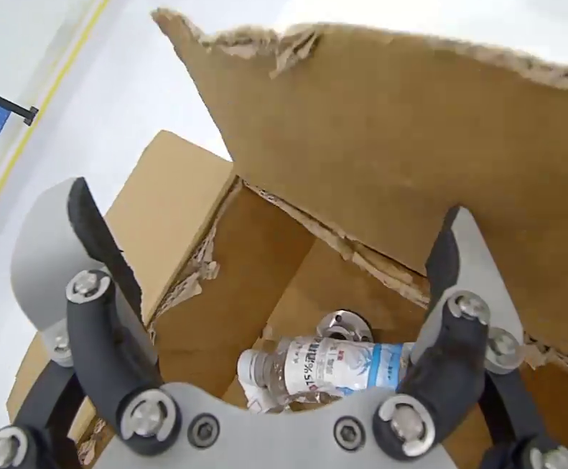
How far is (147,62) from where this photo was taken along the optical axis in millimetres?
1765

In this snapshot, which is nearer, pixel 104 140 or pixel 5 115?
pixel 104 140

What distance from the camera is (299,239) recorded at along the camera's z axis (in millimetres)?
347

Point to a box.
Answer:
(472, 178)

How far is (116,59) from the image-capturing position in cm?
192.8

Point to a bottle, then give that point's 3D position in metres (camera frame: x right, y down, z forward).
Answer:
[327, 370], at (0.032, 0.102, 0.273)

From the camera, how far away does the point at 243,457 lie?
0.07 meters

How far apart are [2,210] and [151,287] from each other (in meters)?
2.58

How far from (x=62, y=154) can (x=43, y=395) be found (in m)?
2.31

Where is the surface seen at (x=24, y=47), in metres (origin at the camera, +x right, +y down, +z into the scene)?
(-1.786, -1.274, 2.097)

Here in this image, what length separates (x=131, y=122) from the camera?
169.5 centimetres

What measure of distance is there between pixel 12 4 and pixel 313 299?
2869 millimetres

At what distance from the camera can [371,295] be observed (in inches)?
13.23

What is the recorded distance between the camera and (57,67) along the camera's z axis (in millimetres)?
2290

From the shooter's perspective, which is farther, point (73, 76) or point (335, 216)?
point (73, 76)

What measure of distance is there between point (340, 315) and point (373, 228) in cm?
17.8

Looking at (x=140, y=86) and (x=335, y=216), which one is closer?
(x=335, y=216)

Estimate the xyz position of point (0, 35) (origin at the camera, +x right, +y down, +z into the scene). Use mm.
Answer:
(-1866, -1289, 1966)

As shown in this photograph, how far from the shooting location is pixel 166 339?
10.51 inches
